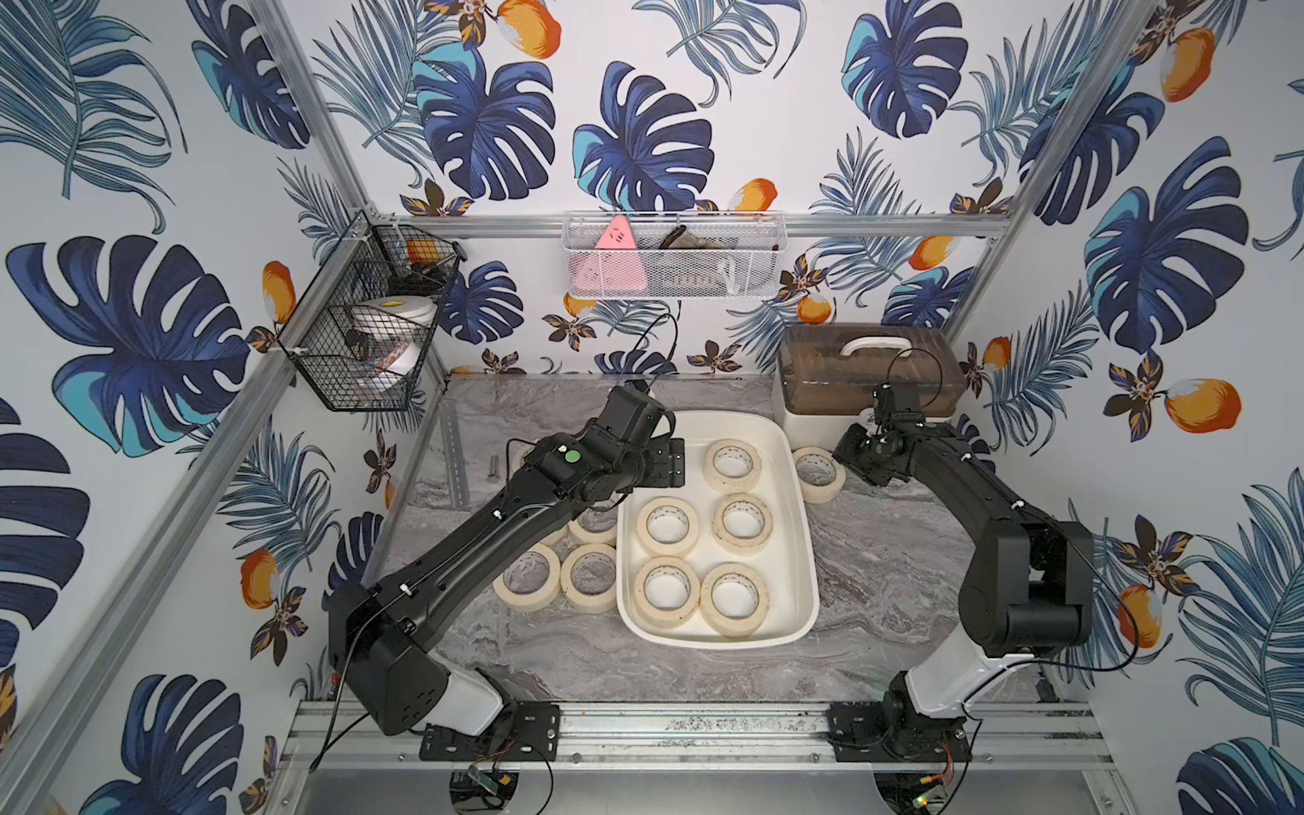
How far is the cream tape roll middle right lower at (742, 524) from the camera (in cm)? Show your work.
Edges: (721, 502), (764, 545)
Actual span ≈ 11.1 cm
Apparent span = sqrt((764 - 721)^2 + (545 - 502)^2) = 61 px
Focal length ≈ 510 px
Depth = focal length * actual span / apparent span = 510 * 11.1 / 61 = 92.8 cm
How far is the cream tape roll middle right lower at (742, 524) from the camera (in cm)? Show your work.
Edges: (721, 545), (764, 502)
Actual span ≈ 12.0 cm
Apparent span = sqrt((764 - 721)^2 + (545 - 502)^2) = 61 px
Depth = focal length * actual span / apparent span = 510 * 12.0 / 61 = 100.3 cm
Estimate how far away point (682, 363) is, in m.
1.230
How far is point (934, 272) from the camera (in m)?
1.040
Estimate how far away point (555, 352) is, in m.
1.212
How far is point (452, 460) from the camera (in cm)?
108.0
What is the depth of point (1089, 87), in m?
0.768
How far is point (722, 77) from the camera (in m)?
0.776
